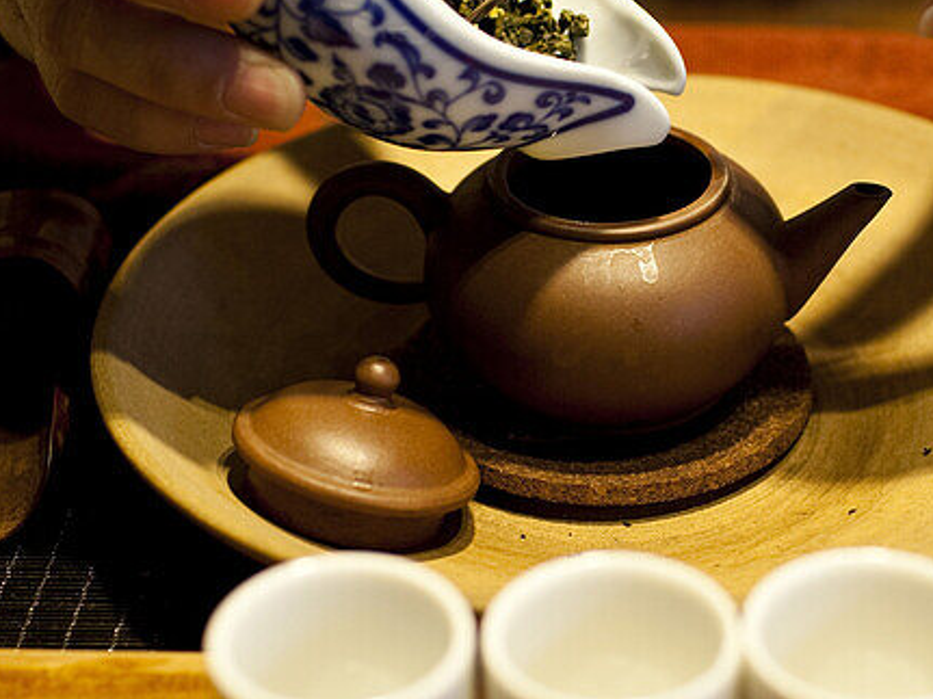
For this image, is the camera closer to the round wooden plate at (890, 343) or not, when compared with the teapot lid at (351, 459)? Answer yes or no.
no
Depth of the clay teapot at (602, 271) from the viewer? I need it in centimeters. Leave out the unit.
51.3
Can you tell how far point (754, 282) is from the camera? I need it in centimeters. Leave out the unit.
52.7
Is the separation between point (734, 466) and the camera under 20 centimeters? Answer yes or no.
no
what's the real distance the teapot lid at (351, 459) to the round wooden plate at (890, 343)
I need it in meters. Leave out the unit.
0.147
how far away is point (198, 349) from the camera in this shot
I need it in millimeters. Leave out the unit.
559
